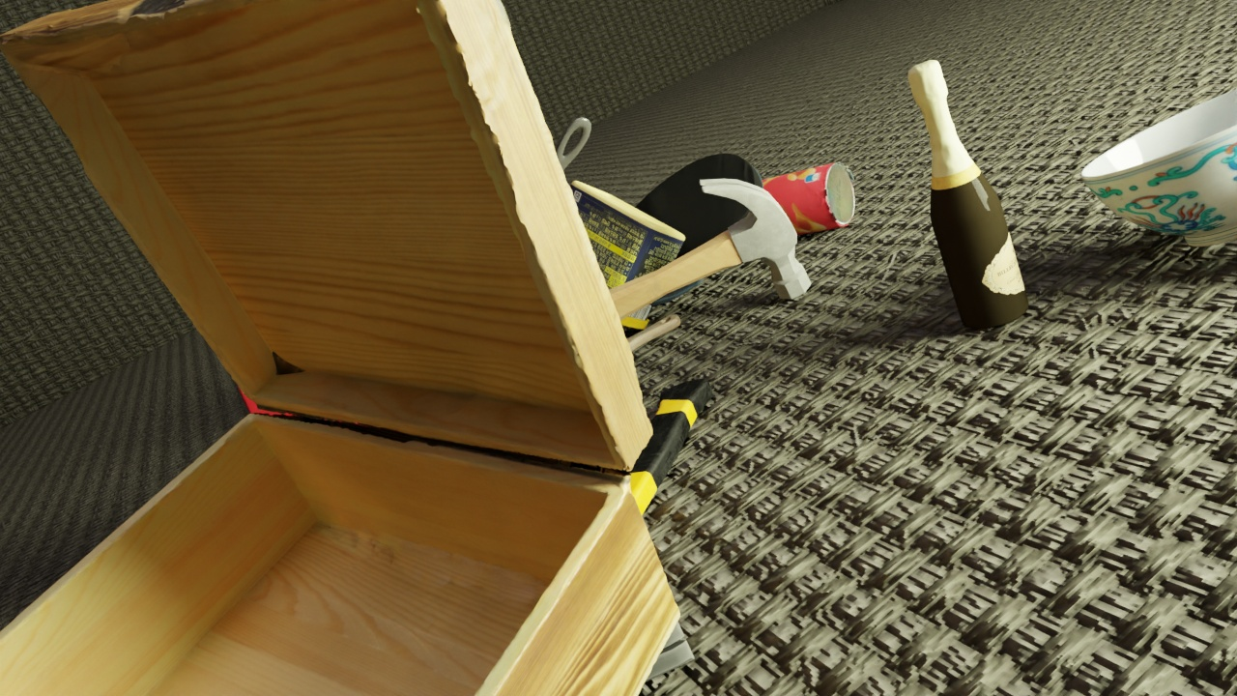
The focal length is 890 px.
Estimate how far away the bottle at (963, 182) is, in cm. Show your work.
Edge pixels: (924, 61), (1000, 325)
Real span ≈ 18.5 cm
Apparent span = sqrt((1000 - 924)^2 + (325 - 61)^2) = 275 px
Depth = focal length * real span / apparent span = 890 * 18.5 / 275 = 59.9 cm
